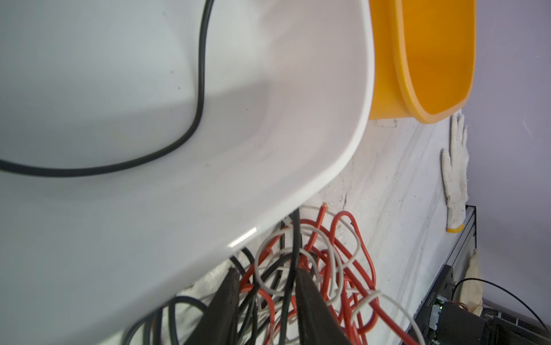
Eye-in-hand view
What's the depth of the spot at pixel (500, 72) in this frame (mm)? 391 millimeters
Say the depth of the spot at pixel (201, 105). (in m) 0.105 meters
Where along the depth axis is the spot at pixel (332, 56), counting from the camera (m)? 0.099 meters
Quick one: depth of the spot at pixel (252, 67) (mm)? 122 millimeters
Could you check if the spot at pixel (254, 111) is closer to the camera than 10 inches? yes
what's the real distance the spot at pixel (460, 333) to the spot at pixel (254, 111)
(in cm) 43.1 centimeters
